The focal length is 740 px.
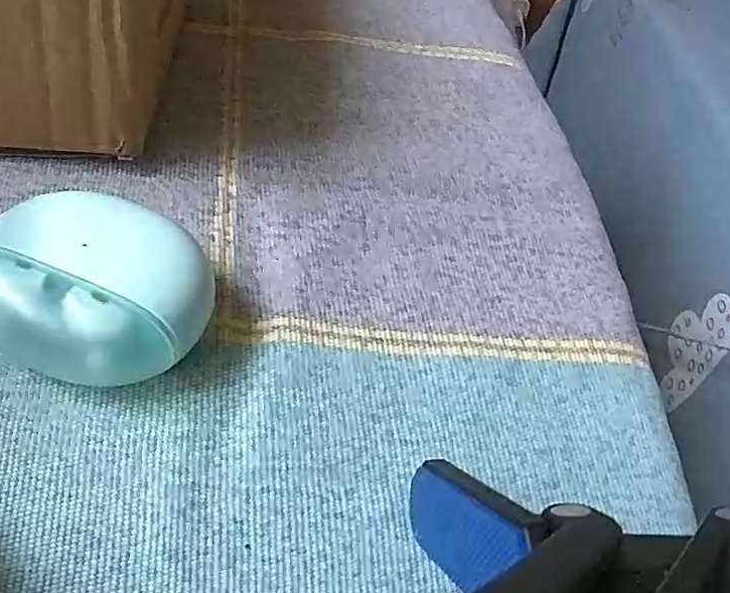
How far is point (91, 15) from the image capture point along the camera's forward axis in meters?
0.169

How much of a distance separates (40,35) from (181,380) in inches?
3.77

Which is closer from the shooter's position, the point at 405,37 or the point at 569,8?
the point at 405,37

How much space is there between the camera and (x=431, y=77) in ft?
0.926

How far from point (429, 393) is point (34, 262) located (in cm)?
9.6

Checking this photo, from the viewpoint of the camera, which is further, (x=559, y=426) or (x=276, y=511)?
(x=559, y=426)

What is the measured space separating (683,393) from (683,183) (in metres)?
0.179

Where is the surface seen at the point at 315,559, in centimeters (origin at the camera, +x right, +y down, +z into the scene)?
(-0.8, 5.3, 14.5)

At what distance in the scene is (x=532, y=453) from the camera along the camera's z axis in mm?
174

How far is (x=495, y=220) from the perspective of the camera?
22.9 centimetres

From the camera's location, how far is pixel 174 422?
0.518 feet

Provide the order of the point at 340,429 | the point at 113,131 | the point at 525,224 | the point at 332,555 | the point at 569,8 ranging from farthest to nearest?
the point at 569,8 → the point at 525,224 → the point at 113,131 → the point at 340,429 → the point at 332,555

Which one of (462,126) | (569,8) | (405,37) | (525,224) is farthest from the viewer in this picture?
(569,8)

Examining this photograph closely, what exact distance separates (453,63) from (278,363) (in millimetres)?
171

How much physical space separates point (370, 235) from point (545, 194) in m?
0.070

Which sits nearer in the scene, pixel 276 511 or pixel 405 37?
pixel 276 511

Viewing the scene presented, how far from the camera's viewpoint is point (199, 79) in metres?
0.249

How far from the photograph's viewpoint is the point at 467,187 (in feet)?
0.777

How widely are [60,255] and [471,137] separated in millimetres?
155

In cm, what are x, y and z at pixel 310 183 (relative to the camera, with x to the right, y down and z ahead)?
(-1.6, -3.3, 22.2)

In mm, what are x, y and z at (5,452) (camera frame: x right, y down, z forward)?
(-74, 34, 142)

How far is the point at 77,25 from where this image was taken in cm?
17.1

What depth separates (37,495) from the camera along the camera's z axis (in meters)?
0.138
